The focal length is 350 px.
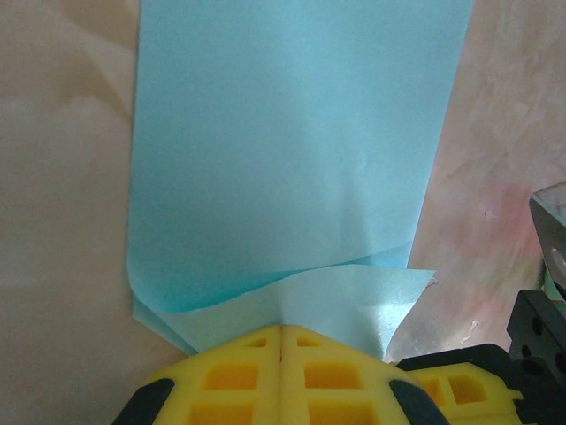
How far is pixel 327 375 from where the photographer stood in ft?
0.24

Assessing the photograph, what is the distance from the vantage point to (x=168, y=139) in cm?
6.2

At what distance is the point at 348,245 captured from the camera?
0.10m

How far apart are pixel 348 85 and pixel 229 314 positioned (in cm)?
6.2

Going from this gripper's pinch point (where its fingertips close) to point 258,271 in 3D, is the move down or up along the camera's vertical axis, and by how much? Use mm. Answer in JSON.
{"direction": "up", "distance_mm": 21}

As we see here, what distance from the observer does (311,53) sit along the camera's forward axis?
7.6 cm

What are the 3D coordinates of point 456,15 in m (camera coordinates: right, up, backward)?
(0.055, 0.062, -0.106)

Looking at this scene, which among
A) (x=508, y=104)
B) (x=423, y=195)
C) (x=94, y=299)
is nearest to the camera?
(x=94, y=299)

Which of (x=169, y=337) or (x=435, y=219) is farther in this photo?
(x=435, y=219)

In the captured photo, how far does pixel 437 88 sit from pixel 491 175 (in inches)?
2.72

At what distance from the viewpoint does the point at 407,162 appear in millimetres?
111

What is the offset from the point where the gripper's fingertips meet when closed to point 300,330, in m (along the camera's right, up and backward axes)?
(0.005, 0.006, 0.008)

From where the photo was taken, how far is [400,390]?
61 mm

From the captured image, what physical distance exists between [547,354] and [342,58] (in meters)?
0.13

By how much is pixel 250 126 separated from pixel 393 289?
8.6 cm

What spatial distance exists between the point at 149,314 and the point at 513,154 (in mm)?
177

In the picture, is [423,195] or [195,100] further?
[423,195]

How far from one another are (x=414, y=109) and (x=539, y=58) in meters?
0.10

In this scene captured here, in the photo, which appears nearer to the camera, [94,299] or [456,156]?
[94,299]

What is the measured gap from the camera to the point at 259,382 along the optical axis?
0.06 meters

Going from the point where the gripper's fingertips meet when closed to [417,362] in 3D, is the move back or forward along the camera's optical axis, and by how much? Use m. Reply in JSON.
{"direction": "forward", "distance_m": 0.038}

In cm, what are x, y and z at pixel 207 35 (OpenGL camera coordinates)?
(-1.2, 3.2, -6.1)

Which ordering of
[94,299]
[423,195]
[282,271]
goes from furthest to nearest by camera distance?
1. [423,195]
2. [282,271]
3. [94,299]

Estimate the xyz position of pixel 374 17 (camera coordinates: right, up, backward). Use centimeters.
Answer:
(2.4, 4.9, -8.5)

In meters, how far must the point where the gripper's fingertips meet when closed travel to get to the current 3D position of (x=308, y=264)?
0.02

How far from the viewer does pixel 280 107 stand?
0.07 metres

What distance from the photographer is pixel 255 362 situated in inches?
2.81
